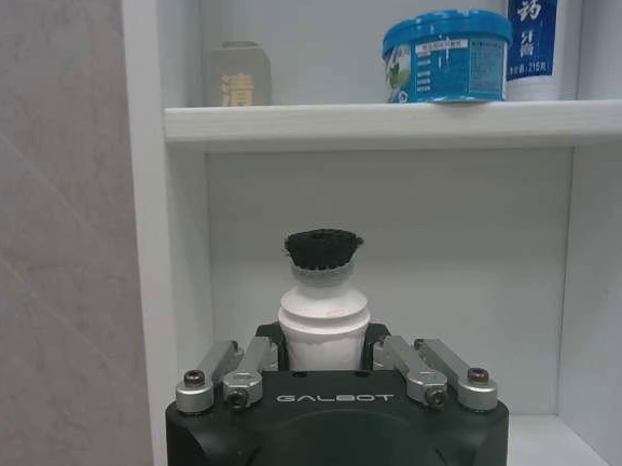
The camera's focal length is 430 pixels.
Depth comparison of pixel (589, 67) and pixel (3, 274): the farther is pixel (3, 274).
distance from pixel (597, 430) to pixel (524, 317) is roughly 9 cm
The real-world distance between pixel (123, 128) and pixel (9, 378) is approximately 23 cm.
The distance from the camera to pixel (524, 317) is 33 cm.
